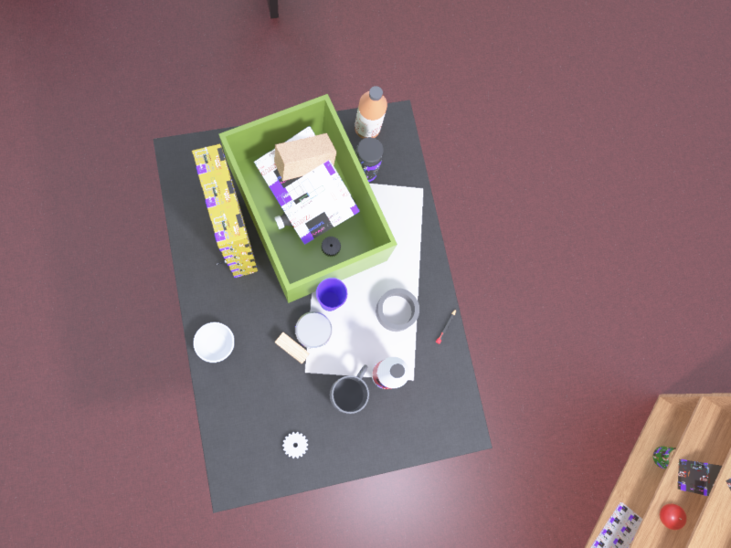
**Question:** How far is the mug at pixel (350,393) to the bottle at pixel (370,113)? Measure in m. Answer in a sentence.
**Answer:** The vector from the mug at pixel (350,393) to the bottle at pixel (370,113) has a length of 0.65 m.

**Question:** So how far away from us is the can at pixel (313,330) in this picture? Measure in m. Answer in a sentence.
**Answer:** Along the camera's viewing axis, the can at pixel (313,330) is 1.48 m out.

**Question:** What distance separates the box at pixel (303,155) from the camera? Measure in m. Answer in a sentence.
**Answer:** The distance from the camera to the box at pixel (303,155) comes out to 1.41 m.

**Question:** Going by depth from the camera, is point (242,170) the nearer one relative to point (386,381)? Write 1 for yes and 0 for no.
**Answer:** 0

**Question:** Check whether the distance from the camera to the mug at pixel (350,393) is below 0.9 m. Write 1 for yes and 0 for no.
**Answer:** 0

**Question:** How far does the camera sit from the bottle at pixel (370,113)? Measure in m. Answer in a sentence.
**Answer:** The bottle at pixel (370,113) has a depth from the camera of 1.49 m.

**Question:** What's the extra depth of point (604,226) beyond point (324,325)? Measure in m. Answer in a sentence.
**Answer:** In this image, point (604,226) is behind point (324,325) by roughly 1.15 m.

**Question:** is point (33,434) more distant from the lens than point (244,162)
Write 1 for yes and 0 for no.
**Answer:** 1

